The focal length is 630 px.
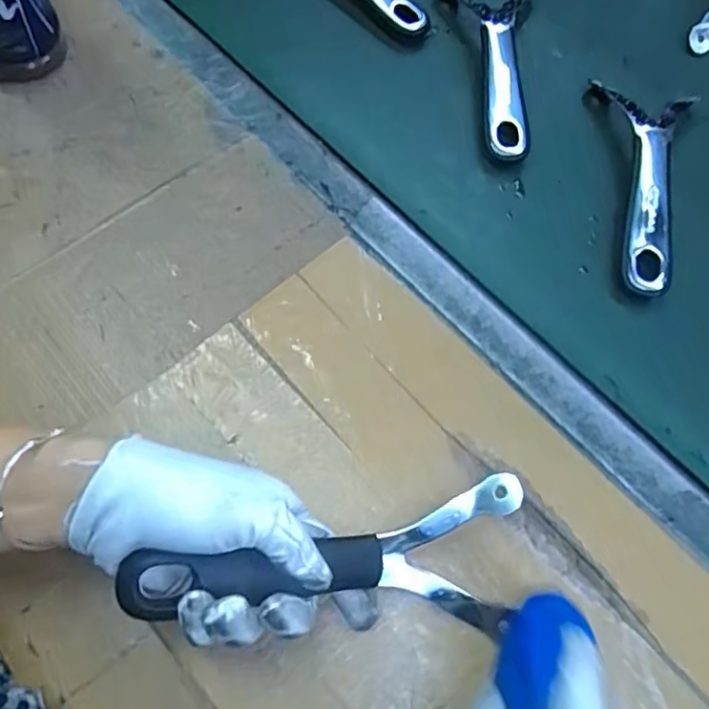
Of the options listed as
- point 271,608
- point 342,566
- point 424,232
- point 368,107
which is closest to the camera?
point 271,608

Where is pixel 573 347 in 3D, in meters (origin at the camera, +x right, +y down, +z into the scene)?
(0.147, -0.005, 0.416)

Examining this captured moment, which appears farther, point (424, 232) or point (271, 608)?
point (424, 232)

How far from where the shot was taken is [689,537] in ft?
1.192

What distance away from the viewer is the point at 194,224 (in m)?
0.449

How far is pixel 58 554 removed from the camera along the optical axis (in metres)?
0.351

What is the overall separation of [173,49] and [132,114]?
0.077 m

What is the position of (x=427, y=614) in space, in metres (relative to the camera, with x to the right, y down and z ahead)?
(0.040, 0.141, 0.343)

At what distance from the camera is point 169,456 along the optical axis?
30.1 cm

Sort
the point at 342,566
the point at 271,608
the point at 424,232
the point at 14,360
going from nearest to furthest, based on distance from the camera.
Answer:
1. the point at 271,608
2. the point at 342,566
3. the point at 14,360
4. the point at 424,232

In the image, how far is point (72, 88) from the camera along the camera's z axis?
500 mm

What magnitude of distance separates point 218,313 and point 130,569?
0.176 meters

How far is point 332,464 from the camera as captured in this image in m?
0.378

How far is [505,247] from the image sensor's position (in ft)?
1.469

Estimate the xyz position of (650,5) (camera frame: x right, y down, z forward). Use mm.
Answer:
(272, -321, 567)

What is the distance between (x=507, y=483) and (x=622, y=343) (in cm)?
14.6

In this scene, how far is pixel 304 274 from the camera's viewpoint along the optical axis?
0.425m

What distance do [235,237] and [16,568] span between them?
24.2 cm

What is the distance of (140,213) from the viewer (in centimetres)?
45.1

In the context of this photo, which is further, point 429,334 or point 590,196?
point 590,196

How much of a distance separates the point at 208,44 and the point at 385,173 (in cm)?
20.1

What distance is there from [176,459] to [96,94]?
33.8 cm
